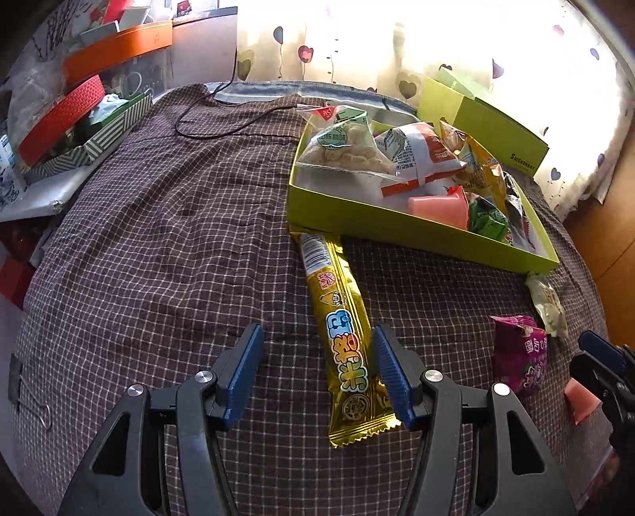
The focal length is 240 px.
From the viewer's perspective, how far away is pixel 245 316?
0.426 ft

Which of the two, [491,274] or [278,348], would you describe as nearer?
[278,348]

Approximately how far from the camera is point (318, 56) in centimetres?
39.6

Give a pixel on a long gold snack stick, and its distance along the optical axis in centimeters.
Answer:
(344, 337), 11.6 centimeters

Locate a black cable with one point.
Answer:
[223,137]

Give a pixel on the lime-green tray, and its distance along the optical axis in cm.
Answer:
[397,228], 15.8 cm

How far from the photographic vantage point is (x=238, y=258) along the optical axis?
0.15 m

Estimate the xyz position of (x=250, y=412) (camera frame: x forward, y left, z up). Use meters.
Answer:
(0.104, 0.033, -0.074)

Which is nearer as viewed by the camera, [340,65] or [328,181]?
[328,181]

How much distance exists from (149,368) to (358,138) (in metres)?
0.20

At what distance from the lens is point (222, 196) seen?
0.605ft

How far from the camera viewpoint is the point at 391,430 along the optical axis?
0.10 metres

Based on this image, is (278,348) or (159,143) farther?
(159,143)

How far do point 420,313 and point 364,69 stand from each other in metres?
0.52

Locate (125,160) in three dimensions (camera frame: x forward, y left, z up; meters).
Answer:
(0.206, 0.230, 0.128)

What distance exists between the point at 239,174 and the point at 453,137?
8.66 inches

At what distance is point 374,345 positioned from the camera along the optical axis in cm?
11.1

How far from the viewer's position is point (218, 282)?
13.9 cm

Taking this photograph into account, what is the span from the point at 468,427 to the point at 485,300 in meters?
0.10

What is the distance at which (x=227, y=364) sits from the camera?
82 mm
